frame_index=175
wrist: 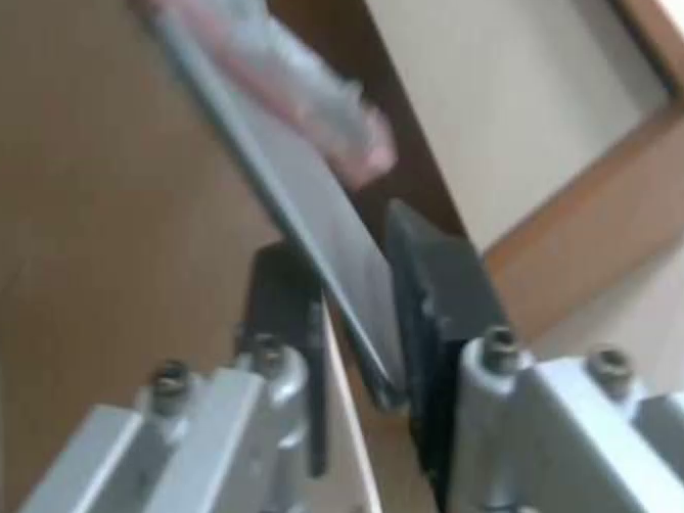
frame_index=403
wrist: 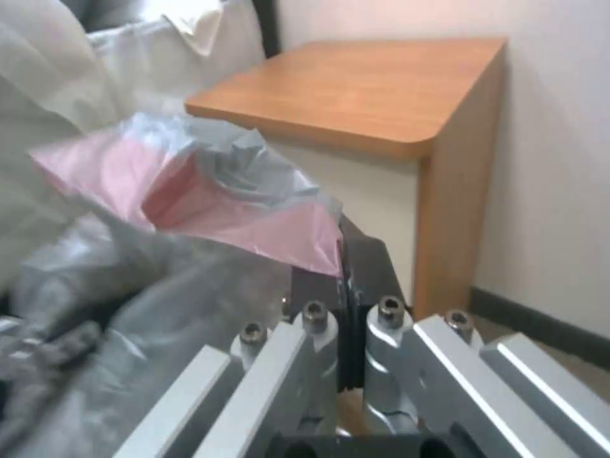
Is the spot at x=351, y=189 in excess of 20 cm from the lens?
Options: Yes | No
Yes
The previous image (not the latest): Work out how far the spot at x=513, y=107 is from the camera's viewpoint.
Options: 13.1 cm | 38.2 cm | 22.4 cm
38.2 cm
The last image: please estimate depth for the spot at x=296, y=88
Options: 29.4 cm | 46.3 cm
46.3 cm
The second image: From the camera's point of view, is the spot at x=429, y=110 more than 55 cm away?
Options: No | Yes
No
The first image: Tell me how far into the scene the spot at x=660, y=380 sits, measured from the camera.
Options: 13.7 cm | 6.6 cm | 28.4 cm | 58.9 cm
58.9 cm
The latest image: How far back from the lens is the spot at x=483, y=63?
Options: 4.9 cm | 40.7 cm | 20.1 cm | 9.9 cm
40.7 cm
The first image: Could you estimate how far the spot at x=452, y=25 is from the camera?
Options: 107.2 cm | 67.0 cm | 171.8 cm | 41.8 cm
41.8 cm
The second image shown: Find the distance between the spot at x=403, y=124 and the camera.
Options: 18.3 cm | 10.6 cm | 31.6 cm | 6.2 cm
31.6 cm
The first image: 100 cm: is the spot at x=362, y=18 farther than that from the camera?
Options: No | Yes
No
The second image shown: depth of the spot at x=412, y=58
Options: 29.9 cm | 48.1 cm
48.1 cm
